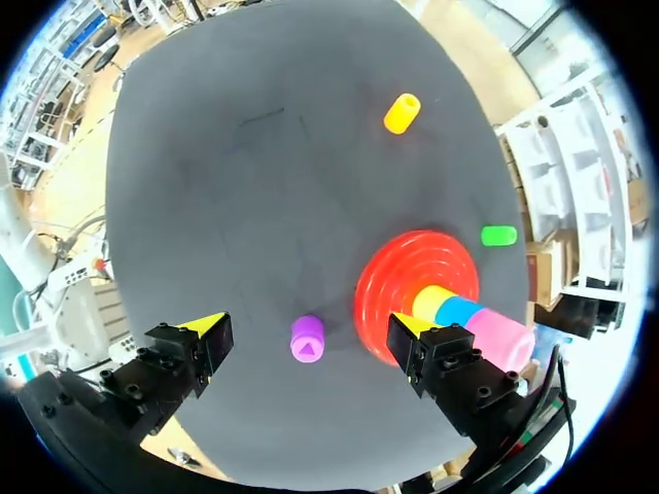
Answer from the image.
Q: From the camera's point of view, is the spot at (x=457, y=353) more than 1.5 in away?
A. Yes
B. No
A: A
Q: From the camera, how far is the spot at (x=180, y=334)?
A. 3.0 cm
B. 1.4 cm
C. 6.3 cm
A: C
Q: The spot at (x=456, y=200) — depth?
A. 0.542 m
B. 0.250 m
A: B
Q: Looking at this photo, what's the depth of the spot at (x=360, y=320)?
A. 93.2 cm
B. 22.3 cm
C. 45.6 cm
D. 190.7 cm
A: B
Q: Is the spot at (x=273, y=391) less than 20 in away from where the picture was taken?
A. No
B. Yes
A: B
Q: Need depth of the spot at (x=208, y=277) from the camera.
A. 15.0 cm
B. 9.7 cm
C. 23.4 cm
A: C
